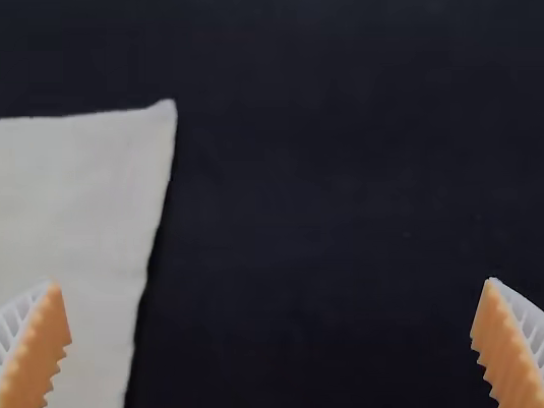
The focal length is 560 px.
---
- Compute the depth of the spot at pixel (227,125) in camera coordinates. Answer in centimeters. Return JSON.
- {"estimate_cm": 35.5}
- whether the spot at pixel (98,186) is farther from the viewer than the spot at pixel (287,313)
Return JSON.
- {"estimate": true}
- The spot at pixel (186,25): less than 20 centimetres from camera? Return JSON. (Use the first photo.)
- {"estimate": false}
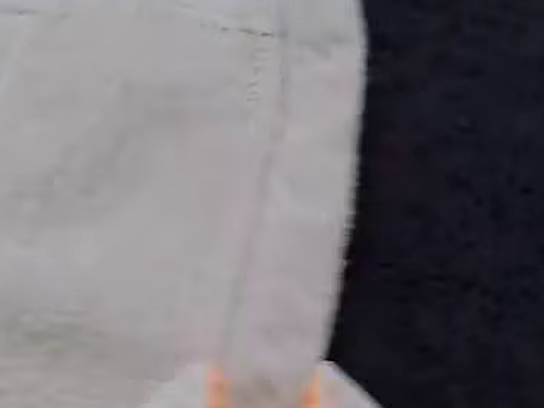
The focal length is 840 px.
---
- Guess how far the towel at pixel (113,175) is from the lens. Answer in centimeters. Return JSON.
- {"estimate_cm": 14.3}
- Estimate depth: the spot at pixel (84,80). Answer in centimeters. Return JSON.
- {"estimate_cm": 15.4}
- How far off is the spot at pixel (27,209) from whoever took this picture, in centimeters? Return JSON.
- {"estimate_cm": 14.1}
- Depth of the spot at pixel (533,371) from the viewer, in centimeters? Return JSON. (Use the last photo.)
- {"estimate_cm": 11.8}
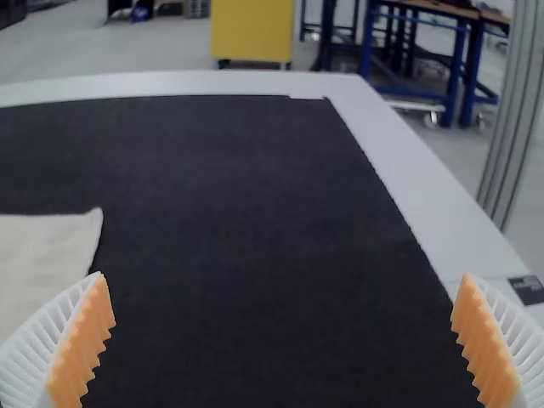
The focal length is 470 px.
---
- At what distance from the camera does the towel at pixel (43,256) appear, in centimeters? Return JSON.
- {"estimate_cm": 41.3}
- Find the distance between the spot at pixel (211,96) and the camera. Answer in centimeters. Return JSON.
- {"estimate_cm": 88.1}
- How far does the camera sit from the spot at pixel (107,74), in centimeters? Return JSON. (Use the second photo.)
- {"estimate_cm": 15.4}
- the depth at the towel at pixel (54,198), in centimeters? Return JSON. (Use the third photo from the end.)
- {"estimate_cm": 33.1}
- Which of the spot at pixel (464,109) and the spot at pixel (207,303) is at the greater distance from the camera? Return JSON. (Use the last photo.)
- {"estimate": "spot at pixel (464,109)"}
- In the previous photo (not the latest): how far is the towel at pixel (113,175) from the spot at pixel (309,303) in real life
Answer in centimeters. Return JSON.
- {"estimate_cm": 4.2}
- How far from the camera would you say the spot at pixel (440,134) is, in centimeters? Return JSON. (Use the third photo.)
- {"estimate_cm": 285.9}
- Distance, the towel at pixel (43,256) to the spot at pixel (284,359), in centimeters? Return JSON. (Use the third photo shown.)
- {"estimate_cm": 25.9}
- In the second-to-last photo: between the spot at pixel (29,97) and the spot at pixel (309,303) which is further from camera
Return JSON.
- {"estimate": "spot at pixel (29,97)"}
